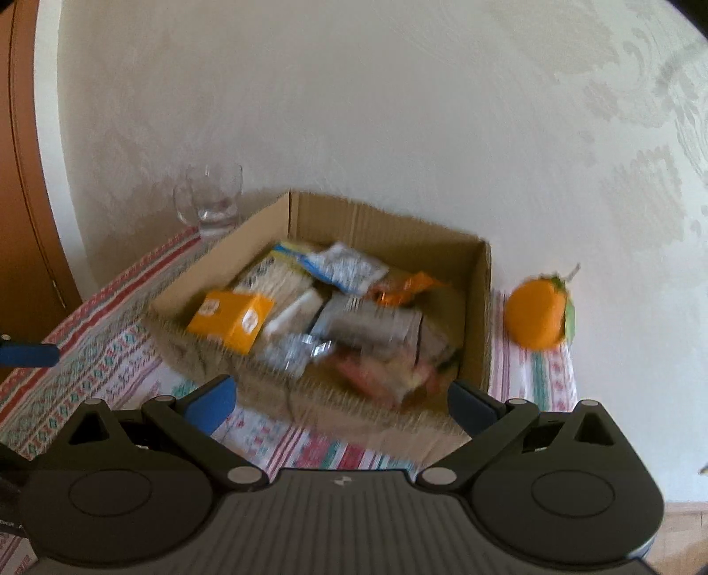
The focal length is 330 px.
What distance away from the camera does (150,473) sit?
52 mm

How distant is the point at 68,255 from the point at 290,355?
2.890 ft

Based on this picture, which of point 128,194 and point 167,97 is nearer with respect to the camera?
point 167,97

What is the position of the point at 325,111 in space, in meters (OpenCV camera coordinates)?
(-0.021, -0.232, 0.350)

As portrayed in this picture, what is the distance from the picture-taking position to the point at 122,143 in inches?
19.04

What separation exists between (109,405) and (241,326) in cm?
14.6

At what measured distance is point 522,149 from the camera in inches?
11.60

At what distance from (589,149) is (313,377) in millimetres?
376

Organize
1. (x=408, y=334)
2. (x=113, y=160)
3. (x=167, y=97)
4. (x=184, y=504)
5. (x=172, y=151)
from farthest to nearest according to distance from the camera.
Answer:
(x=113, y=160)
(x=172, y=151)
(x=167, y=97)
(x=408, y=334)
(x=184, y=504)

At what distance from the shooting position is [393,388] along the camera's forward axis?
0.237 meters

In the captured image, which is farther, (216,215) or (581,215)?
(216,215)

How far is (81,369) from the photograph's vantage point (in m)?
0.245

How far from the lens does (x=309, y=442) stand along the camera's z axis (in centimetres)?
23.3

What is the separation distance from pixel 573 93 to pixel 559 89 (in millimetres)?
17

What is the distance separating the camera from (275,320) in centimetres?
27.9

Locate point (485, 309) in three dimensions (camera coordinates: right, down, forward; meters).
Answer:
(0.122, 0.006, 0.263)

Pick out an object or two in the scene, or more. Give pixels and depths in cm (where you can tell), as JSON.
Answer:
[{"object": "orange carton", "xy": [230, 319], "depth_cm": 24.5}, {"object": "orange fruit", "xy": [538, 312], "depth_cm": 30.2}, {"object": "box", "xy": [221, 354], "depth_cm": 20.3}, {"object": "wooden door", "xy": [27, 177]}]

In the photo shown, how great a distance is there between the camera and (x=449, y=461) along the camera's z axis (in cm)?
6.2
